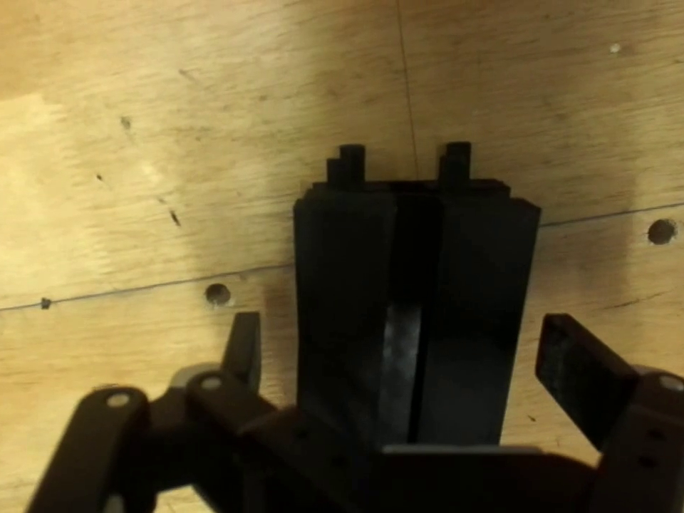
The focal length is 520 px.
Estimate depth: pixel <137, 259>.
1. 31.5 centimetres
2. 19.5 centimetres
2
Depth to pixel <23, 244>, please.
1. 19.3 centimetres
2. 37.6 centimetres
1
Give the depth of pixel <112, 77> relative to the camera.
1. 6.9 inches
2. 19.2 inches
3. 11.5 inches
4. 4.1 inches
1
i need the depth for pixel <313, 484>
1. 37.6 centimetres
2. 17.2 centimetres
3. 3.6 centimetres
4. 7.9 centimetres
4
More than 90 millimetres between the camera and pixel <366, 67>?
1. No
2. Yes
2
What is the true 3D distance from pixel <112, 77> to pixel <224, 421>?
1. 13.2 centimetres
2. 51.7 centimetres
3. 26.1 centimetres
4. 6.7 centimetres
1
